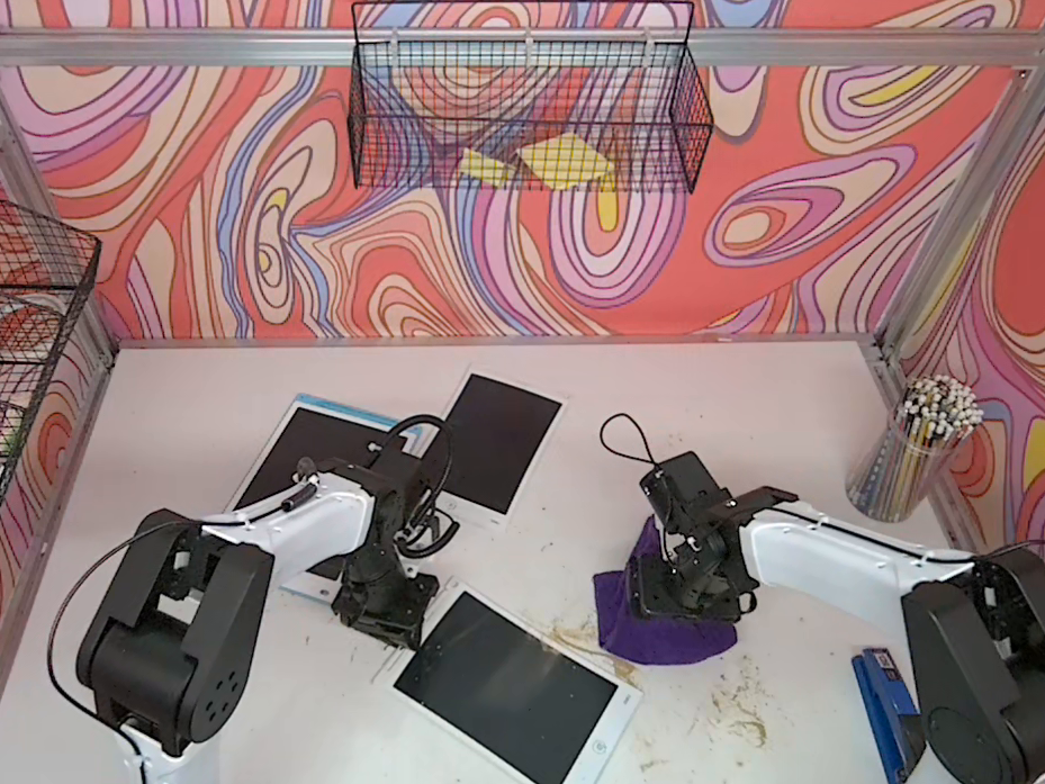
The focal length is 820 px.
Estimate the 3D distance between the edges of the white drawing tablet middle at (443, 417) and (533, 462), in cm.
13.9
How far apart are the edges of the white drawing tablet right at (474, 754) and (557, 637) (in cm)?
15.4
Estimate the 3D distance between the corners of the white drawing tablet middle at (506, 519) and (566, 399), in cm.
20.9
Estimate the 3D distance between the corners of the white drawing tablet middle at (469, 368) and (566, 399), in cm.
14.5
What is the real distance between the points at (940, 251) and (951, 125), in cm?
19.2
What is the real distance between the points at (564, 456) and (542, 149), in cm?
40.0
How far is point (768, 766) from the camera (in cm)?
85.1
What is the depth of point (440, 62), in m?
0.905
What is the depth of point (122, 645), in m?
0.520
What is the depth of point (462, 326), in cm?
125.6
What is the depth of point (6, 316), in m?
0.880
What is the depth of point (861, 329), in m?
1.279
